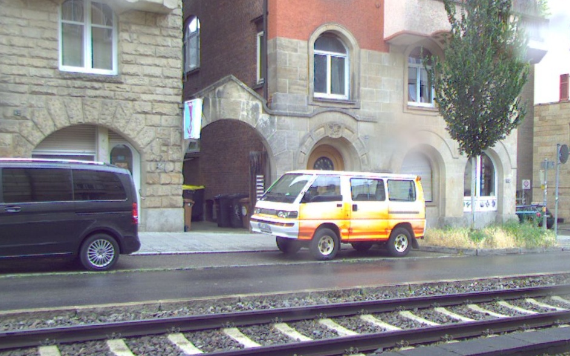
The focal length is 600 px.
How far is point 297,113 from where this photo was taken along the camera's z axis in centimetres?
1838

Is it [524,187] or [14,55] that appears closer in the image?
[14,55]

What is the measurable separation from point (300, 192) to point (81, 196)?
4621mm

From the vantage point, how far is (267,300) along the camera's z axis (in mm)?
7868

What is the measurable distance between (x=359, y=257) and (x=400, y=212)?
5.56 ft

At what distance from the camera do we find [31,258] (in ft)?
37.0

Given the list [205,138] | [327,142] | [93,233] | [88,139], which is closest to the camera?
[93,233]

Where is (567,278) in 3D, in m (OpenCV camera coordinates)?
(5.17, 1.77, 10.80)

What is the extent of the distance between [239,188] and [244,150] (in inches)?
47.8

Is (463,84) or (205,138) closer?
(463,84)

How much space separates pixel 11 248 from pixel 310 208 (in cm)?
600

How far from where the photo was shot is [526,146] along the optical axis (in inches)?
1806

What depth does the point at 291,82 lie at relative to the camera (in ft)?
59.9

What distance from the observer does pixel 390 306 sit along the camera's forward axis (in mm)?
8150

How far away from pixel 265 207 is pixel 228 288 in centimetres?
499

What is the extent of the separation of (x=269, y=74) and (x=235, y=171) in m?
3.65

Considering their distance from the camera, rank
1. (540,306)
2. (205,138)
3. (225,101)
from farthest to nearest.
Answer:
(205,138), (225,101), (540,306)

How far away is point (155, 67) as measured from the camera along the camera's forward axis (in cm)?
1597

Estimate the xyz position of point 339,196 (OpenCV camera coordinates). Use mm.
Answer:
(1234, 403, 13463)

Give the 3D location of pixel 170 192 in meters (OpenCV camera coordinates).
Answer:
(-3.14, 0.39, 16.32)

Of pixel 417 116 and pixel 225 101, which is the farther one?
pixel 417 116

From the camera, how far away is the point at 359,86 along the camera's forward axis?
19.6 m

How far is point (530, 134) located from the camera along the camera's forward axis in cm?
4134
